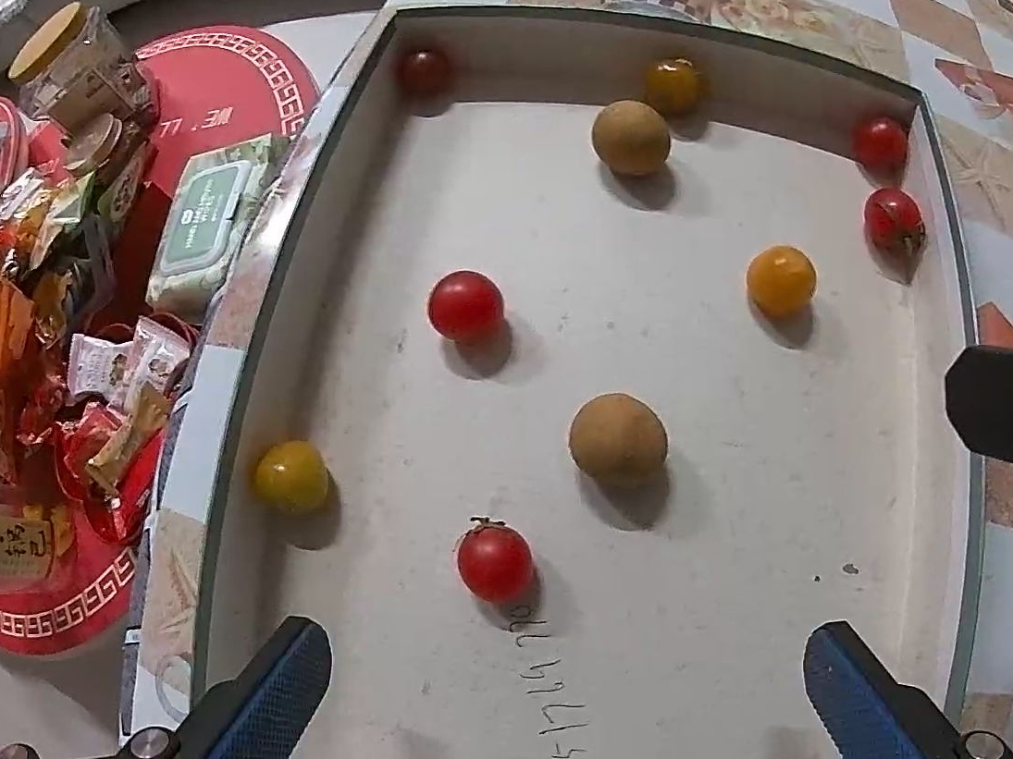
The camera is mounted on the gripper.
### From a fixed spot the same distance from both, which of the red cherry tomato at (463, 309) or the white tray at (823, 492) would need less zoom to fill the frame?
The white tray.

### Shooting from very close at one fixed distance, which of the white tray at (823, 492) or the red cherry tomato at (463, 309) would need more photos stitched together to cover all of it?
The white tray.

